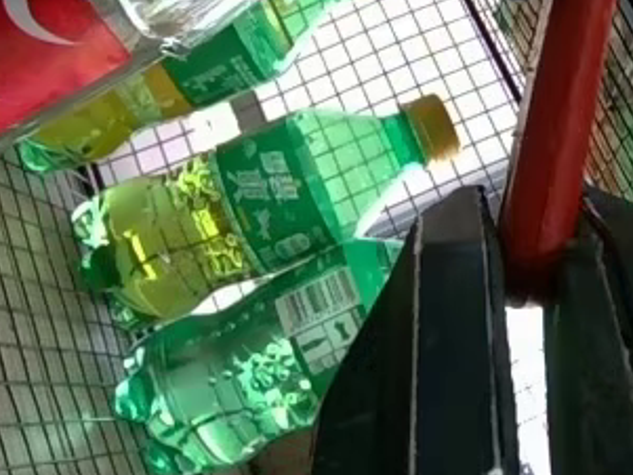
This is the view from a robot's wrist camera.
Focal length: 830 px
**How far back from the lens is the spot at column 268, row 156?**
about 33.5 centimeters

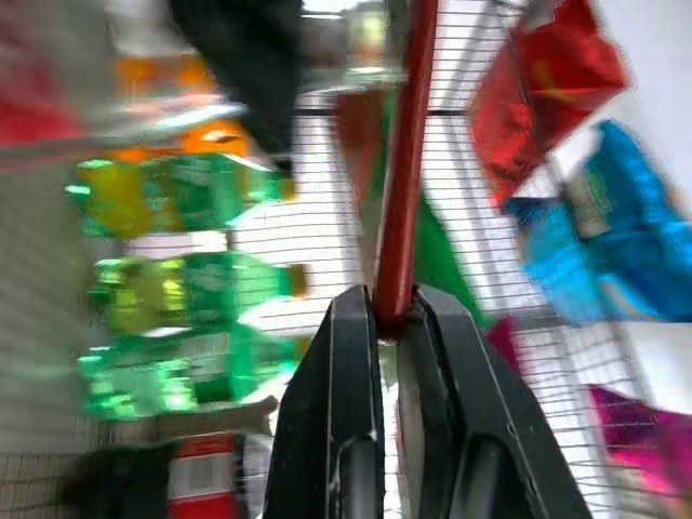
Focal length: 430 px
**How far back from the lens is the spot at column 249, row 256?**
about 33.5 centimeters

